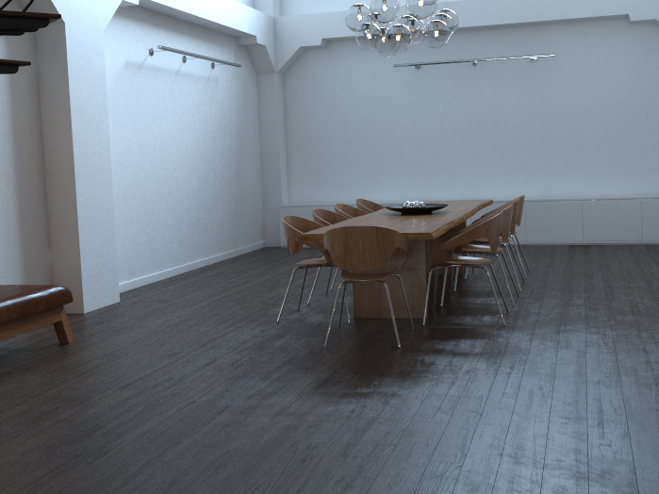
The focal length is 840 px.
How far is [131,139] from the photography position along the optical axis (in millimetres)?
8842

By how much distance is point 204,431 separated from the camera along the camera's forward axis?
409 cm

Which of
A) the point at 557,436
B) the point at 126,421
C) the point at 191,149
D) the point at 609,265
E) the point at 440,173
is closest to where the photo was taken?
the point at 557,436

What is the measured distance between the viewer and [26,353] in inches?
236

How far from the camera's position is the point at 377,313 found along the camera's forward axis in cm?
669

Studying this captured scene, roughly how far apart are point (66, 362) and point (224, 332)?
48.5 inches

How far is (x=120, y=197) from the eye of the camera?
8627 mm

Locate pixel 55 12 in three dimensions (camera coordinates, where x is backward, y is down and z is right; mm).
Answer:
(-7134, -2001, -2341)

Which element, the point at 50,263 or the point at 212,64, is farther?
the point at 212,64

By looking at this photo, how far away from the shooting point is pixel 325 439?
3.89 meters

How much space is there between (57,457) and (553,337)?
341 centimetres

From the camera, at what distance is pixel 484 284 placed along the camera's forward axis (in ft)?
26.8

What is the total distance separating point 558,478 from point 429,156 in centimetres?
893

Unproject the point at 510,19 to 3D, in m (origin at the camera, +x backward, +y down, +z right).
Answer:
(-11.11, -3.06, 2.43)

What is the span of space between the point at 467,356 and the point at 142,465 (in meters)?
2.37

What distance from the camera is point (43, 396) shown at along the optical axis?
4.84m

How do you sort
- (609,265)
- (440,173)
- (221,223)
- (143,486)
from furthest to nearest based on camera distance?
(440,173), (221,223), (609,265), (143,486)

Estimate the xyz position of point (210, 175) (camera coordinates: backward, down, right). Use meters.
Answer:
(-10.71, -0.91, -1.52)

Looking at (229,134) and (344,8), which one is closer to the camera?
(229,134)

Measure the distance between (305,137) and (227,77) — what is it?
1714 millimetres

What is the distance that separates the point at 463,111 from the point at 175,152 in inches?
167

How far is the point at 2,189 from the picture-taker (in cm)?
690

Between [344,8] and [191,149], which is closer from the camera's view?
[191,149]
